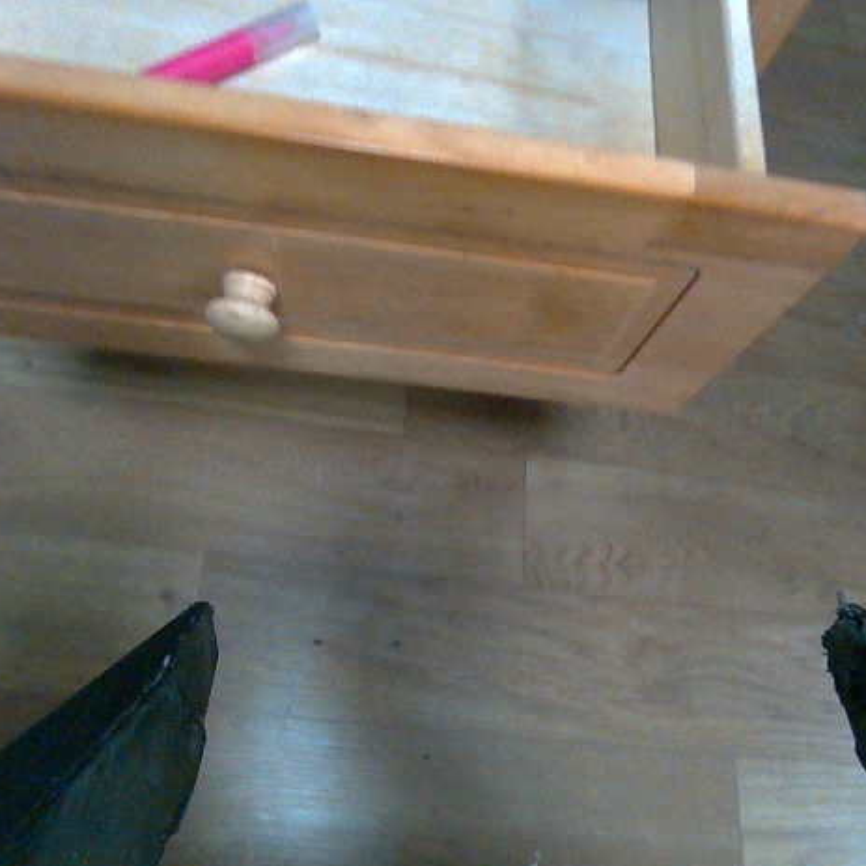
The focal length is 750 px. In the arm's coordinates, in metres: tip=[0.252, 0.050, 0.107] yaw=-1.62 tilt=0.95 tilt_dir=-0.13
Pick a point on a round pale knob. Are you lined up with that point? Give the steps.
Round pale knob: at (243, 316)
Spot straight below the gripper: (376, 751)
Error right in the picture: about -0.064 m
Error up in the picture: about 0.119 m
Picture right, in the arm's axes = (cos(yaw), sin(yaw)) = (cos(-1.62), sin(-1.62)) = (-0.049, -0.999)
Picture up, in the arm's axes = (-sin(yaw), cos(yaw)) = (0.999, -0.049)
Move = error right * picture right + error up * picture up = -0.064 * (-0.049, -0.999) + 0.119 * (0.999, -0.049) = (0.122, 0.058) m
New position = tip + move = (0.252, 0.050) + (0.122, 0.058) = (0.374, 0.108) m
Distance to move = sqrt(0.122^2 + 0.058^2) = 0.135 m
Lined up (within 0.02 m)? 0.135 >= 0.02, so no
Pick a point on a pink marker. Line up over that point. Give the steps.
Pink marker: at (234, 53)
Spot straight below the gripper: (376, 751)
Error right in the picture: about -0.089 m
Error up in the picture: about 0.264 m
Picture right, in the arm's axes = (cos(yaw), sin(yaw)) = (cos(-1.62), sin(-1.62)) = (-0.049, -0.999)
Picture up, in the arm's axes = (-sin(yaw), cos(yaw)) = (0.999, -0.049)
Move = error right * picture right + error up * picture up = -0.089 * (-0.049, -0.999) + 0.264 * (0.999, -0.049) = (0.268, 0.076) m
New position = tip + move = (0.252, 0.050) + (0.268, 0.076) = (0.520, 0.126) m
Distance to move = sqrt(0.268^2 + 0.076^2) = 0.279 m
Lined up before moving (within 0.02 m)? 0.279 >= 0.02, so no
